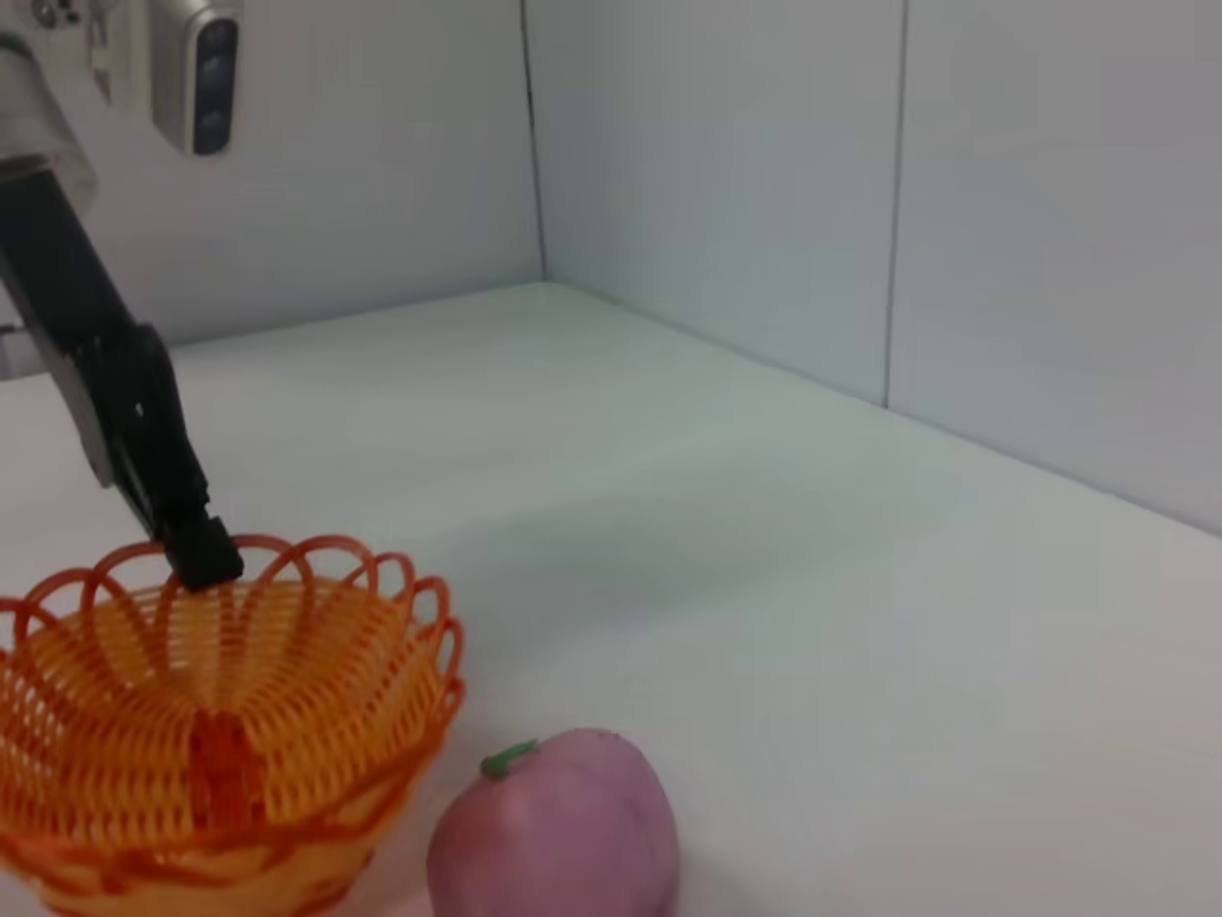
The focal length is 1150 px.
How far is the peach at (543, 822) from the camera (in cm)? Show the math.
Real span ≈ 5.9 cm
Edge pixels: (438, 822), (674, 822)
Apparent span = 674 − 438 = 236 px
Depth = focal length × real span / apparent span = 1150 × 5.9 / 236 = 28.8 cm
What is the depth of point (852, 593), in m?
0.44
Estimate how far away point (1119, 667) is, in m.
0.39
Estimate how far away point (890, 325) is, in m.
0.61
